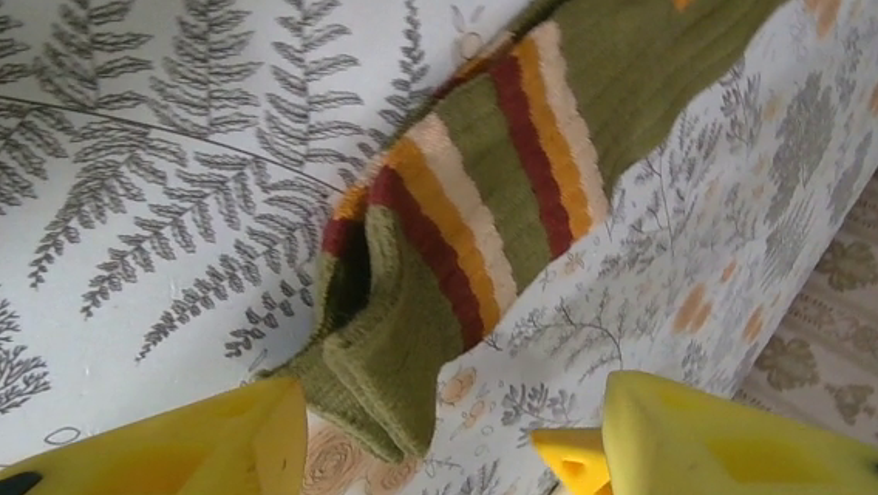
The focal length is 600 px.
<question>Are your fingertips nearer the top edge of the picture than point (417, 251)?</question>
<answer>No</answer>
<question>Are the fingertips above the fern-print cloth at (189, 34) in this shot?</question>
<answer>No</answer>
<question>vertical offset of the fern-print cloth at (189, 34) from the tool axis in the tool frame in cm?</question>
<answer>up: 4.8</answer>
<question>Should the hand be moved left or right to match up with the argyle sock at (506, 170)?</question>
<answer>right</answer>
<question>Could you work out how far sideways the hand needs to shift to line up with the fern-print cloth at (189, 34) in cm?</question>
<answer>left: 4.9</answer>
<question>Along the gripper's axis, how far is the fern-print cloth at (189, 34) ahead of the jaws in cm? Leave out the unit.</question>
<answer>4.2</answer>
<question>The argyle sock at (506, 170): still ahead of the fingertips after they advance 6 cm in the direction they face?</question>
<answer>Yes</answer>
